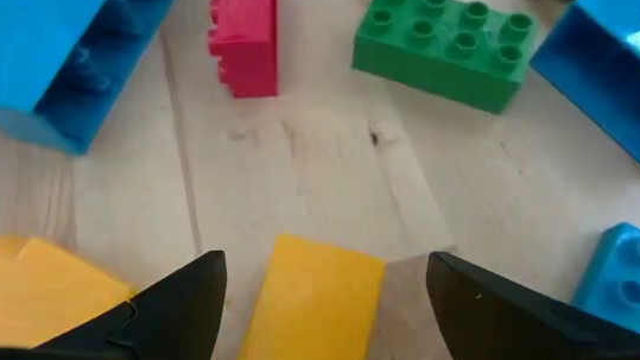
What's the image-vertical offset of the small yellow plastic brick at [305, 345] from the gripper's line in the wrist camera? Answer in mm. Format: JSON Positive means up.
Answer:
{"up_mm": -14}
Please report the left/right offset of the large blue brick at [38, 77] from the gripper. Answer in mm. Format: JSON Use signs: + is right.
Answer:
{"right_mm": -104}
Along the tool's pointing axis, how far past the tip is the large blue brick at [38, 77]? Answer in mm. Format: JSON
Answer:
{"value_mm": 49}
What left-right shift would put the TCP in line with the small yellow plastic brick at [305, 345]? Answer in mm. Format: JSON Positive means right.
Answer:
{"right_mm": -7}
